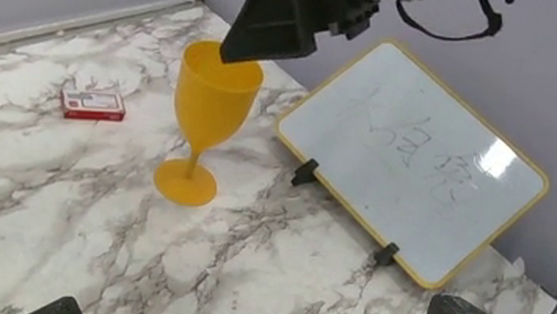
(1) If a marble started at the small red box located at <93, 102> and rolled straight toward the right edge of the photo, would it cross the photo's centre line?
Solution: Yes.
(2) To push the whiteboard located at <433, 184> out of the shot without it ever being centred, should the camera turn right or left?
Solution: Left.
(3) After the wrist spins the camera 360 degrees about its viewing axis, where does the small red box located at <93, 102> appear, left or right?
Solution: Left.
